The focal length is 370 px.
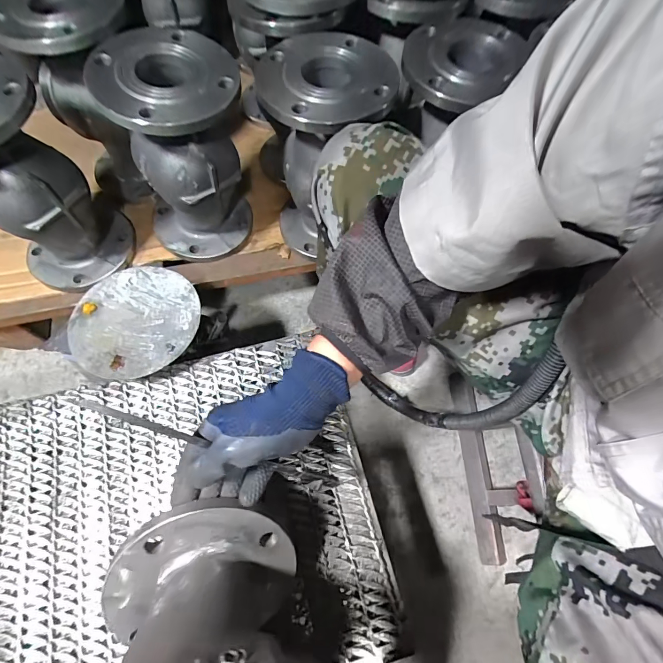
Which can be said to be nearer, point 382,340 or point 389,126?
point 382,340

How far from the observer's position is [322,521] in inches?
17.48

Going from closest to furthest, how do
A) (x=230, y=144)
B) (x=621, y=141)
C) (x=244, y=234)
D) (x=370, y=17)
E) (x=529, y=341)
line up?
(x=621, y=141) < (x=529, y=341) < (x=370, y=17) < (x=230, y=144) < (x=244, y=234)

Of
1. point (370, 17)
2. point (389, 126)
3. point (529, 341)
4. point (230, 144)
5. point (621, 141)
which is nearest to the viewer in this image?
point (621, 141)

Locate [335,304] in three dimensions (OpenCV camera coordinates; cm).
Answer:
(0.3, -2.0, 27.8)

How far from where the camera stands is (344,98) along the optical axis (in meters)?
0.431

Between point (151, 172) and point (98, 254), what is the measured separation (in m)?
0.209

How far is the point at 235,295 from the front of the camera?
2.565 feet

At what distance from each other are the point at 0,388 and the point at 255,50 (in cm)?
77.1

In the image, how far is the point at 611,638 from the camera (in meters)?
0.266

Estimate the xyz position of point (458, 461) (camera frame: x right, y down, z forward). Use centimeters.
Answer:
(23.2, 23.7, 66.8)

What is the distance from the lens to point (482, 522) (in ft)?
1.977

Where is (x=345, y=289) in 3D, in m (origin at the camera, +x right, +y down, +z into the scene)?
(0.011, -0.033, 0.287)

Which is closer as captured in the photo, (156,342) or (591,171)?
(591,171)

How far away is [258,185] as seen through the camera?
74.3cm

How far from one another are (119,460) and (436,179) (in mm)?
483

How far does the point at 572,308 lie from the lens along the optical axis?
0.990ft

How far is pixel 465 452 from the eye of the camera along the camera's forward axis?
67.9 cm

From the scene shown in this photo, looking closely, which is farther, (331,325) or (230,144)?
(230,144)

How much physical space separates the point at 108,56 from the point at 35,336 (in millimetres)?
504

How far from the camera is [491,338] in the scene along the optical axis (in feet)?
1.279

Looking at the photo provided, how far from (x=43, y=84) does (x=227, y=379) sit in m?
0.536

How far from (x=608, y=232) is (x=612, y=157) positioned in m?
0.046
